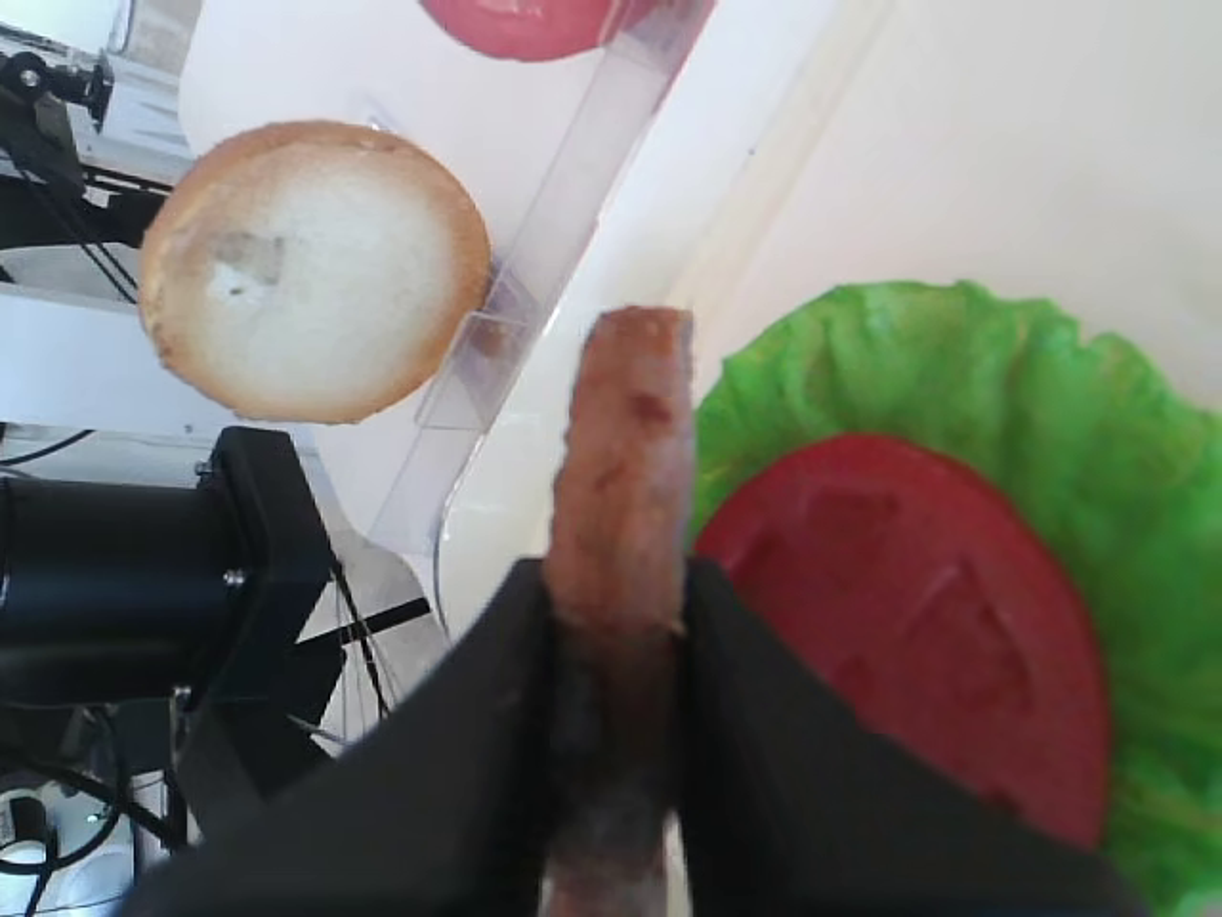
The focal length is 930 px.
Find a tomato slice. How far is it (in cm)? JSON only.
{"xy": [898, 612], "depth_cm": 14.7}
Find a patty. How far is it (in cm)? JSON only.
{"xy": [621, 461], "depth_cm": 10.4}
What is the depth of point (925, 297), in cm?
16.0
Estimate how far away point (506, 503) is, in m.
0.267
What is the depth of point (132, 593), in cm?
38.8
